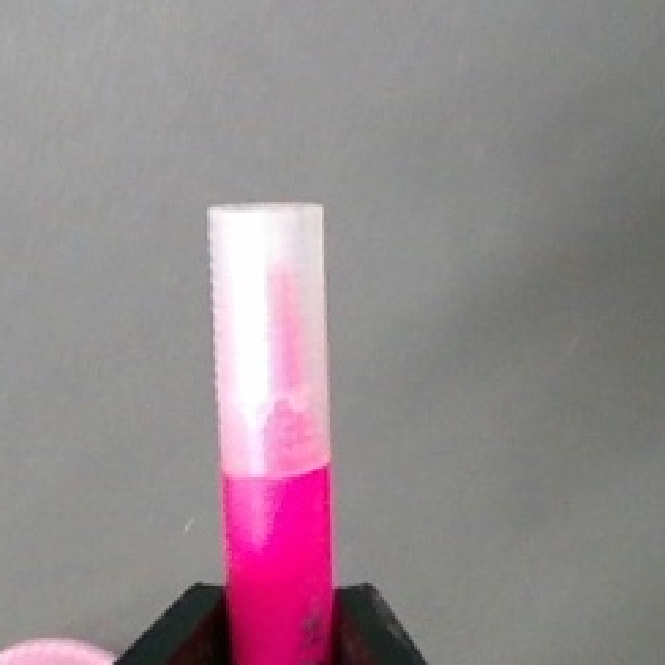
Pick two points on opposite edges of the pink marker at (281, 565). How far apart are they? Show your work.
Real size ≈ 1.4 cm
Edges: (228, 567), (331, 564)
Size in pixels = √((331 - 228)² + (567 - 564)²) = 103 px
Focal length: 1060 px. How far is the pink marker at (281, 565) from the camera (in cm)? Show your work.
Distance = focal length × real size / size in pixels = 1060 × 1.4 / 103 = 14.4 cm
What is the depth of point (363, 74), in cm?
35.2
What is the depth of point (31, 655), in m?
0.421
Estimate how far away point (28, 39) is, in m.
0.354
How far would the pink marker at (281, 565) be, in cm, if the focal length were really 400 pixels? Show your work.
Distance = focal length × real size / size in pixels = 400 × 1.4 / 103 = 5.4 cm
